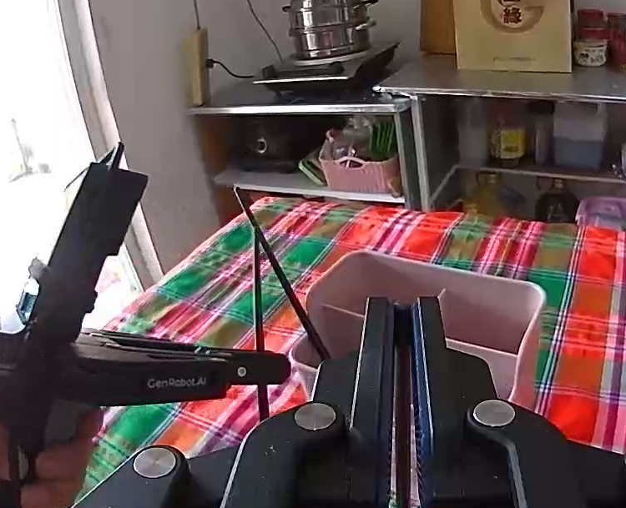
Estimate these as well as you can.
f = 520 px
[INFO] more distant: the point at (103, 102) or the point at (148, 310): the point at (103, 102)
[INFO] Euclidean the point at (446, 83)–the point at (103, 102): 0.96 m
[INFO] proximity winner the point at (403, 274) vs the point at (526, 164): the point at (403, 274)
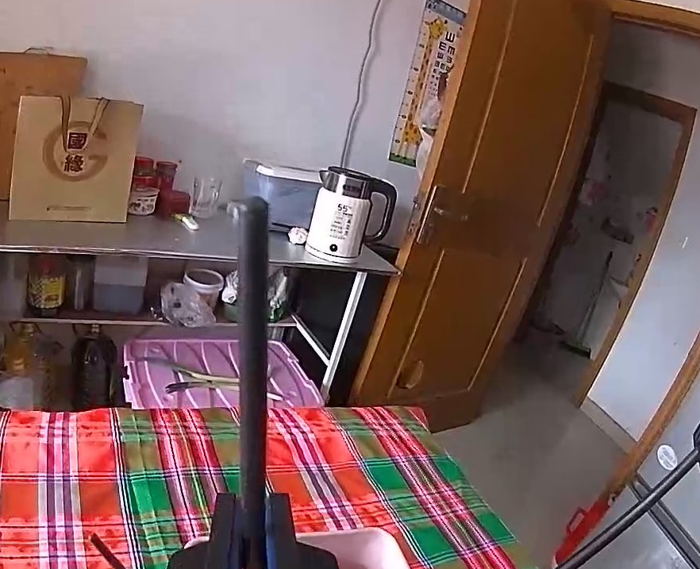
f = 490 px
[INFO] more distant: the point at (170, 420) or the point at (624, 386): the point at (624, 386)
[INFO] Euclidean the point at (5, 495)–the point at (8, 314): 1.05 m
[INFO] proximity winner the point at (355, 231) vs the point at (259, 546): the point at (259, 546)
